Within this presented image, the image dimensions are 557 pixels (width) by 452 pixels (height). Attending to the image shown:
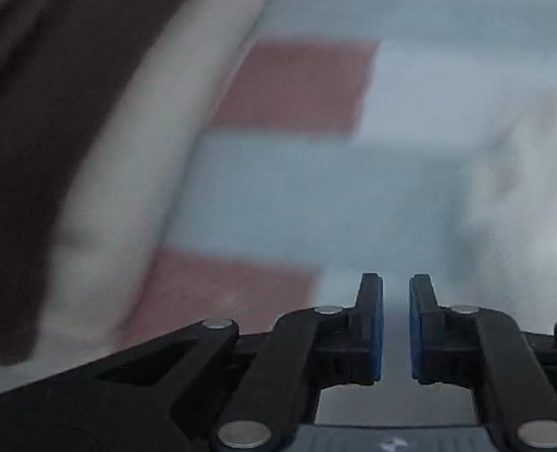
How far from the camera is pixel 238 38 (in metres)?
0.256

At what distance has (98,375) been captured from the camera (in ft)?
0.267

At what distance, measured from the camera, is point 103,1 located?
0.140 meters

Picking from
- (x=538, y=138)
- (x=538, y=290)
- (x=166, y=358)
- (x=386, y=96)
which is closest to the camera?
(x=166, y=358)

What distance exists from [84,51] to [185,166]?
0.296ft

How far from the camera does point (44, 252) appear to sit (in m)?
0.134

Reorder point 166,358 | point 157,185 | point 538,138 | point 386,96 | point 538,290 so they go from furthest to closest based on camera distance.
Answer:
point 386,96
point 157,185
point 538,138
point 538,290
point 166,358

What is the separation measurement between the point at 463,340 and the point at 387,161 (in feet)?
0.409

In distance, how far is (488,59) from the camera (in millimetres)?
241

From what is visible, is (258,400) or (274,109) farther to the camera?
(274,109)

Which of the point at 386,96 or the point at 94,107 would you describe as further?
the point at 386,96

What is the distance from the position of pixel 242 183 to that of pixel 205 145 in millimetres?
30

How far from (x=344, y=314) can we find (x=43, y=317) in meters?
0.095

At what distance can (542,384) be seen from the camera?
6.8 cm

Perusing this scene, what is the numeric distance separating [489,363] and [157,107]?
0.150 meters

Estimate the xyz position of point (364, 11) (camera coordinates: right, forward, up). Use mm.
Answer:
(47, 276, 124)

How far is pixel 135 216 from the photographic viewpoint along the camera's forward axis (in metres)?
0.179

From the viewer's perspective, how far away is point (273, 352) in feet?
0.289

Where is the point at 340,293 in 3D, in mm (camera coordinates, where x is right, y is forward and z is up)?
(21, 178, -24)

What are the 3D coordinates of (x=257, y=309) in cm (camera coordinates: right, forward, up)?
(-0.8, 17.9, -2.9)

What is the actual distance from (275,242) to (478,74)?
0.136m

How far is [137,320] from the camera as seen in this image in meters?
0.182
